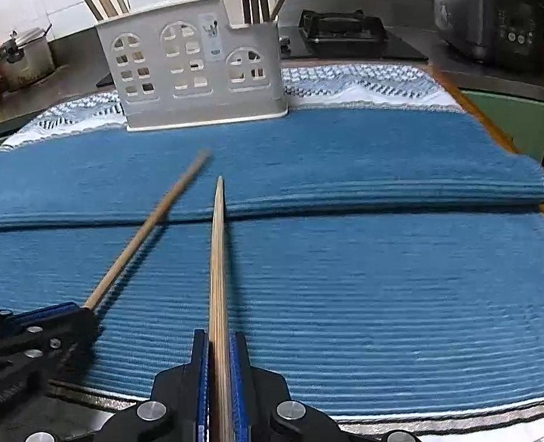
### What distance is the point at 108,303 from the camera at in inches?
8.2 inches

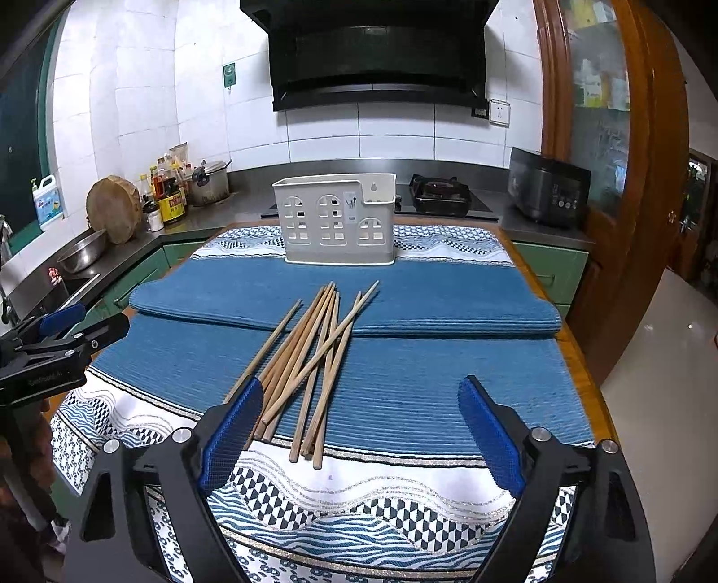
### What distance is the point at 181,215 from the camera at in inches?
38.2 inches

